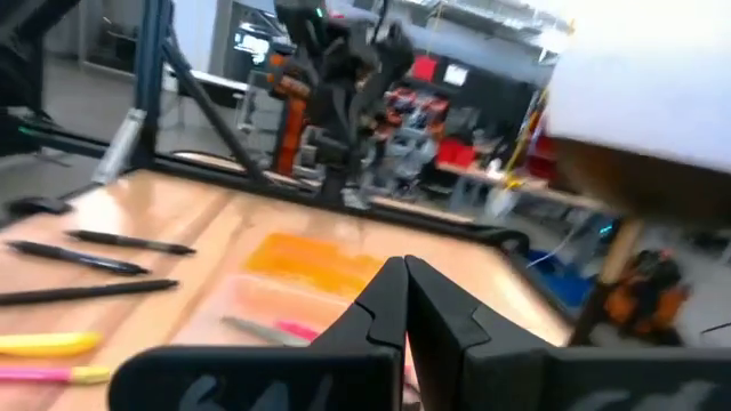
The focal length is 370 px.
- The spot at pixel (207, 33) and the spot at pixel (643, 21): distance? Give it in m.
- Around 4.68 m.
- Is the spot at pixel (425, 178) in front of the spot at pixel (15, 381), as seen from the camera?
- No.
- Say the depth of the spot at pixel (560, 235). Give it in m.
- Around 3.83 m.
